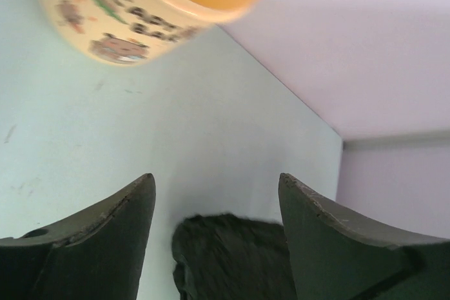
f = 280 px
<question>Compared with the bin located at <138, 20>, is the bag located at <228, 256> further right or left in the photo?</question>
<answer>right</answer>
<question>Picture-wise, does getting the bin located at <138, 20> to the bag located at <228, 256> require moving it down or up?</question>
<answer>down</answer>
